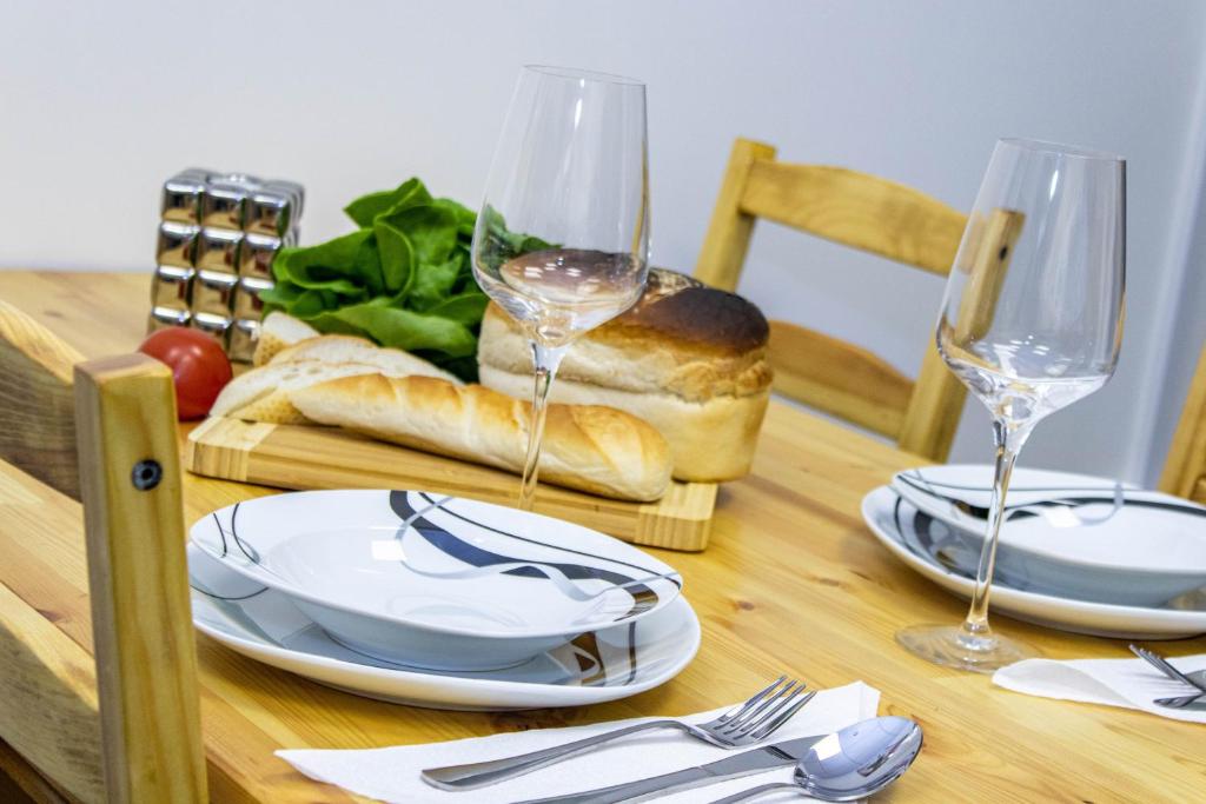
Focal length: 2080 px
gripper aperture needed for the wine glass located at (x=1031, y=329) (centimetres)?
Approximately 8.5 cm.
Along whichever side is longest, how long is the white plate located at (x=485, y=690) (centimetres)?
It's 20.9 cm long.
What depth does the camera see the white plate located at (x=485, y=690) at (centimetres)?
The camera is 86.3 cm from the white plate located at (x=485, y=690).
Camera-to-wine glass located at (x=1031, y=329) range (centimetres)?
Estimated at 99.9 cm.
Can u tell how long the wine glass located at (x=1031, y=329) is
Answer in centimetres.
25.5 cm end to end.
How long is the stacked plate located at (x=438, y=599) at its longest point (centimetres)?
Best guess, 23.1 cm.
